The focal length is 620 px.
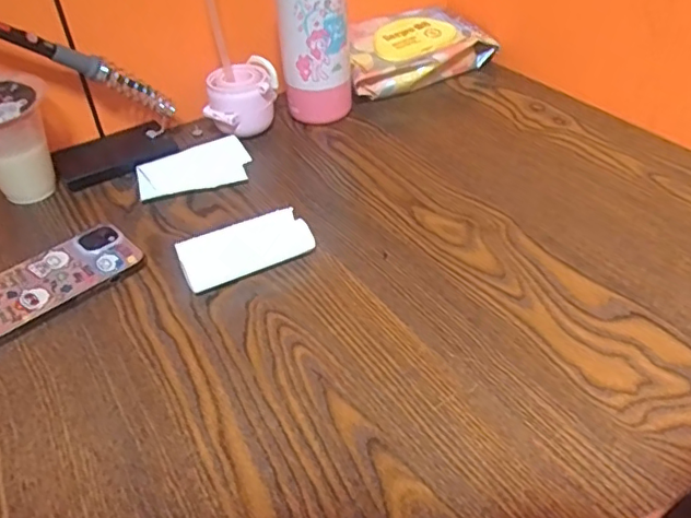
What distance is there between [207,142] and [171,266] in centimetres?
16.7

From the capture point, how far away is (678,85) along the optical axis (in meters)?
0.592

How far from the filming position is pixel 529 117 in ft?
2.169

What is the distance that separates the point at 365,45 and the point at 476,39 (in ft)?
0.420

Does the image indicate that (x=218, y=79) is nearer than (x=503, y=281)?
No

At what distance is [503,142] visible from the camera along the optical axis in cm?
62.6

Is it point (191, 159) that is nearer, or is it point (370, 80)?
point (191, 159)

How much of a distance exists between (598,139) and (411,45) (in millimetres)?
232

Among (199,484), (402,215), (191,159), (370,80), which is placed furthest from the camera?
(370,80)

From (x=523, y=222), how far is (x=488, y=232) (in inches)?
1.27

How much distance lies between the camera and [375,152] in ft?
2.053

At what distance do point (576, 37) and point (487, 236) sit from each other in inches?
11.82

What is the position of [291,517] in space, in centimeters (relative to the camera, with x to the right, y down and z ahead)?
(-3.0, 14.6, 34.8)

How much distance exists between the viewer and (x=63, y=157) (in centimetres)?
59.4

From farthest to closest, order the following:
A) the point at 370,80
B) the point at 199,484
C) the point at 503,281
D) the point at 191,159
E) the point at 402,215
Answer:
the point at 370,80 > the point at 191,159 > the point at 402,215 > the point at 503,281 > the point at 199,484

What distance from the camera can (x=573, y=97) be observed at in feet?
2.262

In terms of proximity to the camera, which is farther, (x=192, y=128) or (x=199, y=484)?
(x=192, y=128)

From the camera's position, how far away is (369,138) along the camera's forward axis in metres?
0.648

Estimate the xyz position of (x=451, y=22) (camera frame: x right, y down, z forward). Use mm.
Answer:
(126, -283, 738)

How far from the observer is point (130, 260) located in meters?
0.508

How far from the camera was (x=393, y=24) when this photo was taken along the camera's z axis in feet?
2.367

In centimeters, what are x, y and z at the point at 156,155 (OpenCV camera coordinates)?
(-18.6, -10.2, 61.1)

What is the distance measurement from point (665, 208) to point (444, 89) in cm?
29.3
